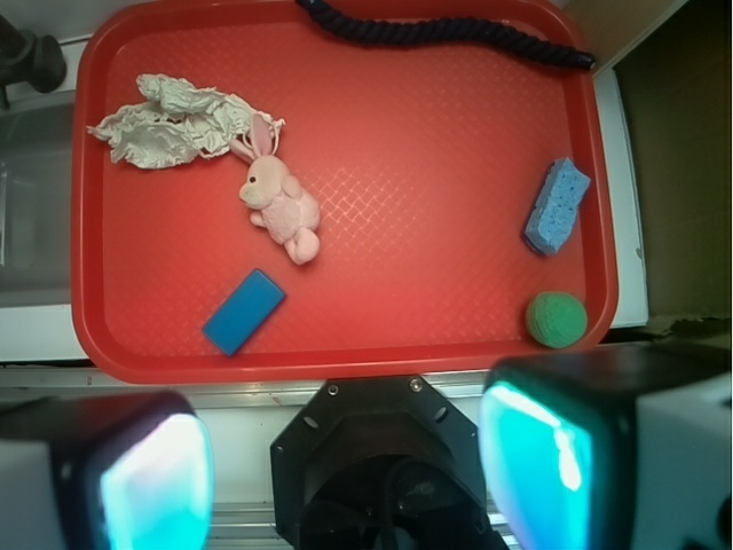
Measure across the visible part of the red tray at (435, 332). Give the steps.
Physical span ≈ 41.9 cm
Opposite edges: (73, 191), (607, 191)
Span in the image = 607 - 73 = 534 px
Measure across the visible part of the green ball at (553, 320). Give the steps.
Physical span ≈ 4.3 cm
Opposite edges: (527, 320), (588, 320)
Span in the image = 588 - 527 = 61 px
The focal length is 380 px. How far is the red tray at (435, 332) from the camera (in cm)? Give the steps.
Distance from the camera = focal length * physical span / span in the image = 380 * 41.9 / 534 = 29.8 cm
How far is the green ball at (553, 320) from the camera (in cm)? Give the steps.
Distance from the camera = focal length * physical span / span in the image = 380 * 4.3 / 61 = 26.8 cm
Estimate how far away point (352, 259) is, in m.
0.298
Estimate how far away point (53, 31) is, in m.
0.296
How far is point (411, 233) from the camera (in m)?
0.300
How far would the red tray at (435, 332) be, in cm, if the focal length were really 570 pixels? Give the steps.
Distance from the camera = focal length * physical span / span in the image = 570 * 41.9 / 534 = 44.7 cm
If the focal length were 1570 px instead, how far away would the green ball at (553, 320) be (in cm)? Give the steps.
Distance from the camera = focal length * physical span / span in the image = 1570 * 4.3 / 61 = 110.7 cm
